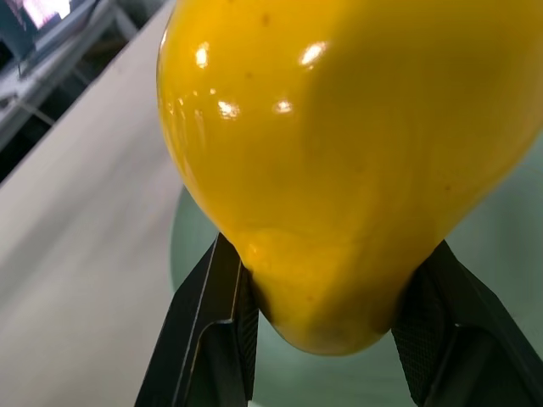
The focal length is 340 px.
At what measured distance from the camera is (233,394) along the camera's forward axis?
6.5 cm

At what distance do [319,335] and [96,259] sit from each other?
8.70 inches

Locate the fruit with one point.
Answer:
(356, 144)

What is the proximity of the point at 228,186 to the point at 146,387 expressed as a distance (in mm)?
36

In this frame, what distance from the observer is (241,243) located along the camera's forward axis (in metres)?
0.063

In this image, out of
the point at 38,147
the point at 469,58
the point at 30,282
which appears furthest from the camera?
the point at 38,147

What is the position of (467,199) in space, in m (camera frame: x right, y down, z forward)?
(0.034, -0.001, 0.056)

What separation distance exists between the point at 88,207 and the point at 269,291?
0.282 metres

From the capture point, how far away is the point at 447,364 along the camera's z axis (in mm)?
61

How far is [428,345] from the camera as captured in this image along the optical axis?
0.205 ft

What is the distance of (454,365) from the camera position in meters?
0.060

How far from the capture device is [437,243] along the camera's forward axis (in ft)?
0.201

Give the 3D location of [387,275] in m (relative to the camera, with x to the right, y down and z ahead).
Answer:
(0.022, 0.013, 0.061)

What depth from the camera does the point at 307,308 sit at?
0.065 m

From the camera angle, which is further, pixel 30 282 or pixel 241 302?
pixel 30 282

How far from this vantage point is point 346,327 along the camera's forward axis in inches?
2.66

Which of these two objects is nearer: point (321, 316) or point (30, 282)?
point (321, 316)

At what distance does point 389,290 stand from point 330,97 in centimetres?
3.8
